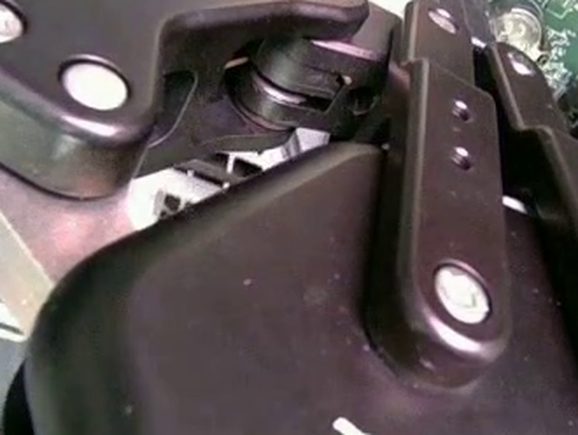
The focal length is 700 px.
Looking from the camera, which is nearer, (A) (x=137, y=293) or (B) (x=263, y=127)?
(A) (x=137, y=293)

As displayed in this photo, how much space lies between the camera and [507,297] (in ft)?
0.215

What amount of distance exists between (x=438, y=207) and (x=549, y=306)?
0.019 m

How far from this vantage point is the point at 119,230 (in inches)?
2.91

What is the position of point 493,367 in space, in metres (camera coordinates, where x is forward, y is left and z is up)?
(0.066, -0.020, -0.014)

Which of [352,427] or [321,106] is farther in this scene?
[321,106]

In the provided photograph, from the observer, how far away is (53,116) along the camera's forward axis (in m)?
0.067

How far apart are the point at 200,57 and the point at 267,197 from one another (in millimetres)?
30

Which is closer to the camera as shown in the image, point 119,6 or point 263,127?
point 119,6

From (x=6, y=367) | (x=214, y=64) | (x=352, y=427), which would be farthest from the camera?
(x=6, y=367)

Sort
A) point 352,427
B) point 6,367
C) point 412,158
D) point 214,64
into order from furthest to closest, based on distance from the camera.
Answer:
point 6,367, point 214,64, point 412,158, point 352,427

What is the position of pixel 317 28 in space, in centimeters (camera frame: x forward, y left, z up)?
(10.2, -0.4, 2.8)

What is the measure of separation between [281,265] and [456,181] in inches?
0.92

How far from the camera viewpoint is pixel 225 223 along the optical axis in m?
0.067

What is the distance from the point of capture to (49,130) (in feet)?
0.221

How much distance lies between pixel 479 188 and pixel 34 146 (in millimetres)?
47

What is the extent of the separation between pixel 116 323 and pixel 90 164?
0.069 ft

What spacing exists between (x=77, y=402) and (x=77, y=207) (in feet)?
0.086

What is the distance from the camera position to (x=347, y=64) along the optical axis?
0.349 ft

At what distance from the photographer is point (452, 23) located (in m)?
0.115

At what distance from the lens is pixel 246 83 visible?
0.106 metres

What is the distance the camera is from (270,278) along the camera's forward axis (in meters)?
0.064

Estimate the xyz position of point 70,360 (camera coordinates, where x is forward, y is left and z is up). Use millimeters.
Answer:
(55, 17, -11)
